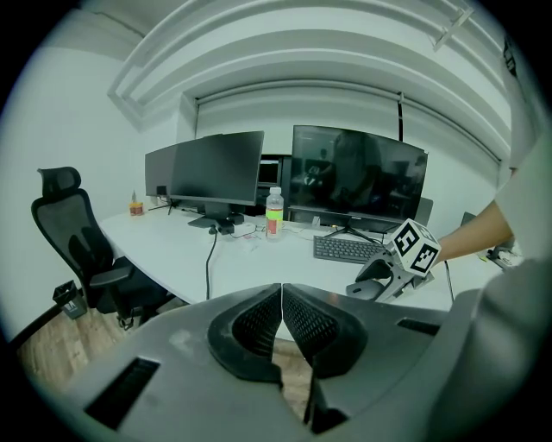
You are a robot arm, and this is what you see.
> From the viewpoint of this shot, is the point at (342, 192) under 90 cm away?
yes
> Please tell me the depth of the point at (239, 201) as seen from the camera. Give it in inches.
Somewhere near 20 in.
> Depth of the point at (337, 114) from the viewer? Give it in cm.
About 69 cm from the camera.
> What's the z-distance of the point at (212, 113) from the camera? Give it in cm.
88 cm.
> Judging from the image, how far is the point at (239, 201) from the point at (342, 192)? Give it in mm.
The distance is about 422 mm.
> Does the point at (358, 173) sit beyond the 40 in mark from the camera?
no
